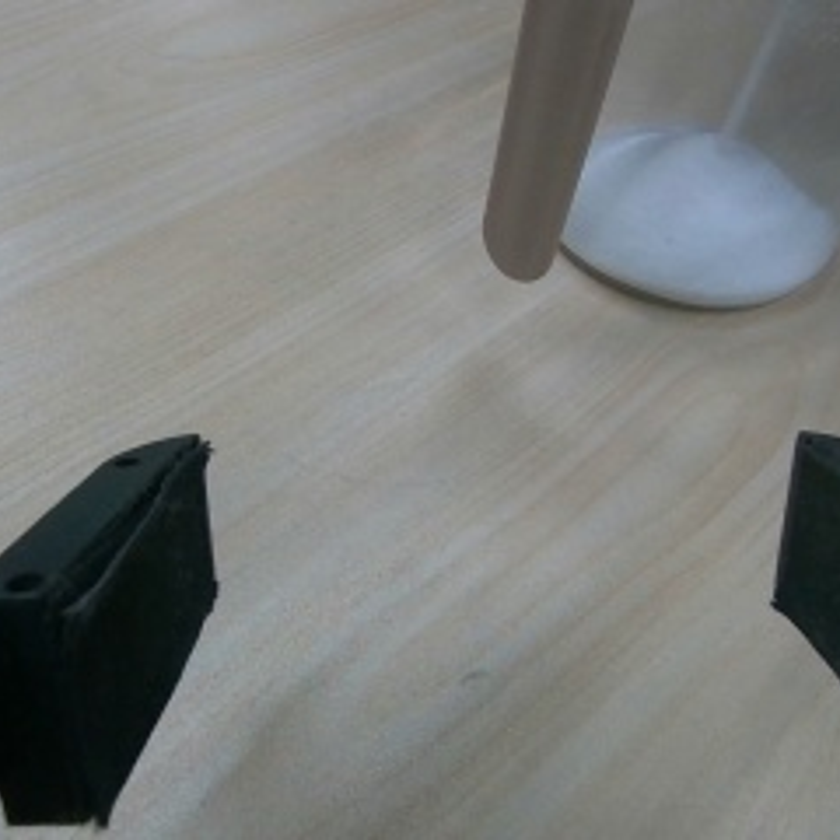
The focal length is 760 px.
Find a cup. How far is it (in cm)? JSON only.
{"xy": [820, 106], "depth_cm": 14.2}
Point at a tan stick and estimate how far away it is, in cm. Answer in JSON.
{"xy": [544, 131], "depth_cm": 13.0}
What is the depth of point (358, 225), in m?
0.195
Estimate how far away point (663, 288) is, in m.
0.180
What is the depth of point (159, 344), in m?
0.167
